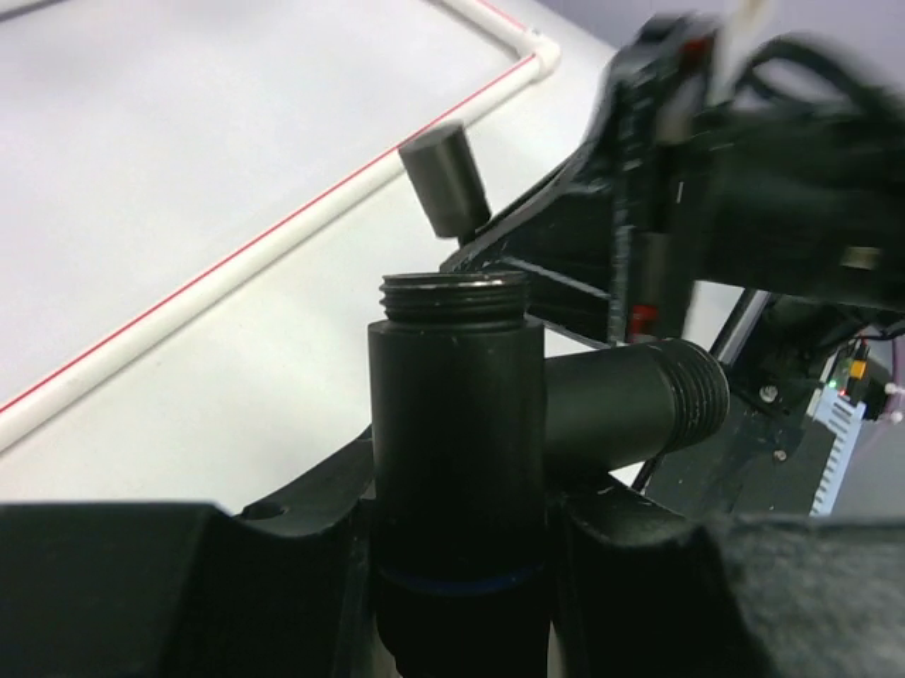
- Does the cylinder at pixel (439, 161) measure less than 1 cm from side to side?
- no
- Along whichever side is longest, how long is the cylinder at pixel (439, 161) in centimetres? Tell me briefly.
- Maybe 4.6 cm.
